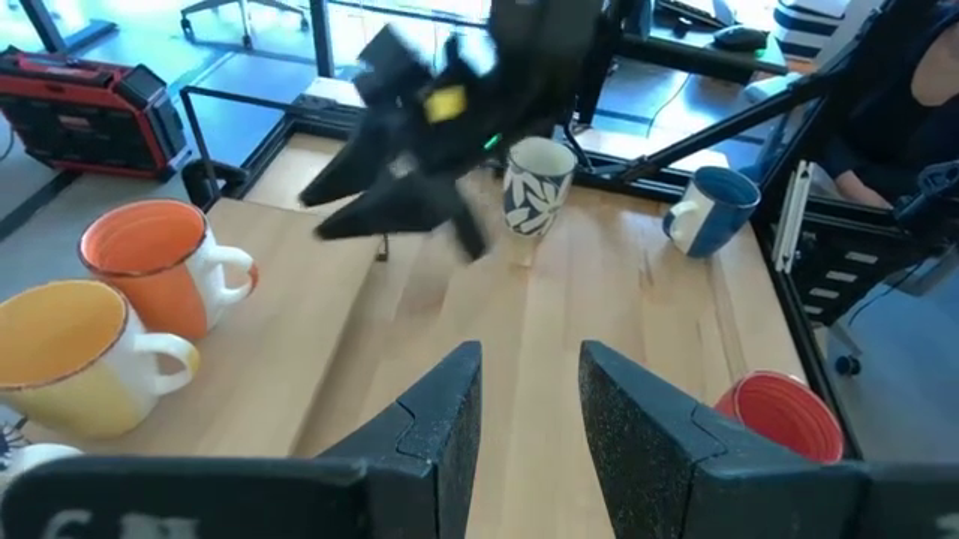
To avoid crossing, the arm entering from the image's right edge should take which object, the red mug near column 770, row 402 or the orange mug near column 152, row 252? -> The red mug
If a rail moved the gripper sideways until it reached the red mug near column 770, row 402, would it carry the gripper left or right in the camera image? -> Right
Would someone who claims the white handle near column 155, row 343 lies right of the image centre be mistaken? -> Yes
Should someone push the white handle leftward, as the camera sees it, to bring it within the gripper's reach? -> No
